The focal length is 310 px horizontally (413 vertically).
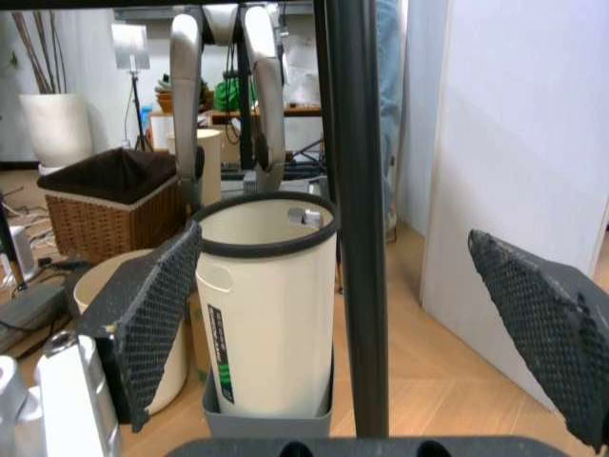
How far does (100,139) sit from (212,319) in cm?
290.3

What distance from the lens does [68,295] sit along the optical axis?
1085 mm

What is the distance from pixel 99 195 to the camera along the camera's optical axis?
3.230 ft

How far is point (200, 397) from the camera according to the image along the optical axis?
30.93 inches

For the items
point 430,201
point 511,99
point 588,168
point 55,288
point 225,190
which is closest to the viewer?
point 588,168

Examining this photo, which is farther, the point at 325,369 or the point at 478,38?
the point at 478,38

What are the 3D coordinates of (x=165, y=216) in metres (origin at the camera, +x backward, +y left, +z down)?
(-1.201, 0.535, -0.045)

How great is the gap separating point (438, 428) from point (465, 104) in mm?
611

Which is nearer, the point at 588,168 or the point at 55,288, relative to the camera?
the point at 588,168

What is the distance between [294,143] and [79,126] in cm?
170.3

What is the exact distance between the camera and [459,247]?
0.889 meters

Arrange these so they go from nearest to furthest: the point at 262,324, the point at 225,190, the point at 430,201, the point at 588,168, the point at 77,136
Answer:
the point at 262,324 → the point at 588,168 → the point at 430,201 → the point at 225,190 → the point at 77,136

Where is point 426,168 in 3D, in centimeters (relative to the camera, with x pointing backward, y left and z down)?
(-143.4, -58.1, -22.0)

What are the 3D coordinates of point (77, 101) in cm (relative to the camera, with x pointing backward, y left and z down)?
(-236.9, 174.5, -76.0)

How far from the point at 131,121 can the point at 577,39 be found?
2912mm

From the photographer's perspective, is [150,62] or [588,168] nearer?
[588,168]

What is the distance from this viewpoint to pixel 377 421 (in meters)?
0.358

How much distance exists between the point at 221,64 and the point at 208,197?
136.1 cm

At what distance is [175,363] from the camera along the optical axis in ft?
2.457

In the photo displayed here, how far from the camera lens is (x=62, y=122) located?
2302 mm

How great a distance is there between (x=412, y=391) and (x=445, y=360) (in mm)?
152

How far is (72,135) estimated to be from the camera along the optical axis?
2375 mm

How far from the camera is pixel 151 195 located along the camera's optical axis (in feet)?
3.551
